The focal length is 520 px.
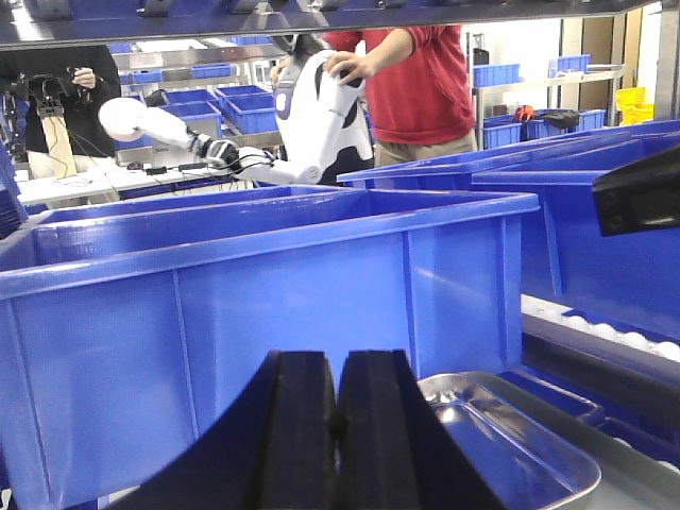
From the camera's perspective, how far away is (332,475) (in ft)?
0.26

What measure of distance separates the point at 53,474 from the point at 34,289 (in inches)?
5.48

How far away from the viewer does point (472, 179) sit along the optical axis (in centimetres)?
73.6

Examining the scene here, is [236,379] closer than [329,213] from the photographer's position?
Yes

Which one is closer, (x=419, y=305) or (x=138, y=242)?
(x=419, y=305)

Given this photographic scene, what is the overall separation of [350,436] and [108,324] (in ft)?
1.10

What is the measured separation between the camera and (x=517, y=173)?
628 mm

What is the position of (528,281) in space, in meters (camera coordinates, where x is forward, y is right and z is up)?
(0.698, 0.267, -0.064)

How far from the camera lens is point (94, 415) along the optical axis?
1.269 ft

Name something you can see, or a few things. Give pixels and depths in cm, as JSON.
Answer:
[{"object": "blue bin", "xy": [267, 288], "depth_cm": 42.5}]

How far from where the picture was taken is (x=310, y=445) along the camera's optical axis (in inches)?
3.35

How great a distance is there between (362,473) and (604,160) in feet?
3.03

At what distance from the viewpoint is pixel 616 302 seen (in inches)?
22.23

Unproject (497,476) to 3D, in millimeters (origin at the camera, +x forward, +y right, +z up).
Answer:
(398, 128, -183)

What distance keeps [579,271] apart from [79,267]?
51.5 cm

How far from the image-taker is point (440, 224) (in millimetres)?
487

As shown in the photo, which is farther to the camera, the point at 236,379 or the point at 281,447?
the point at 236,379

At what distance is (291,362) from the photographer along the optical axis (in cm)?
11.0
